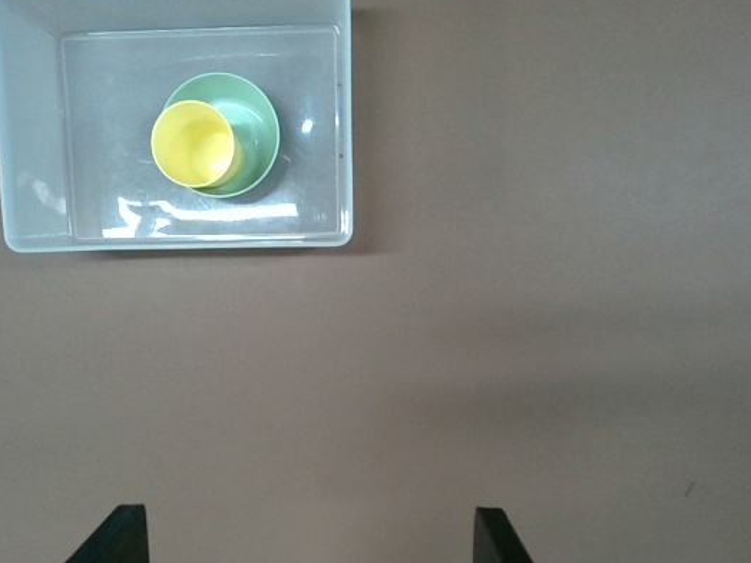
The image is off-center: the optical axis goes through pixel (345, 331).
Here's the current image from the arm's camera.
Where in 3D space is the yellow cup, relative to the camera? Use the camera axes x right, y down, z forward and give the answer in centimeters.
(-14.2, -17.2, 52.4)
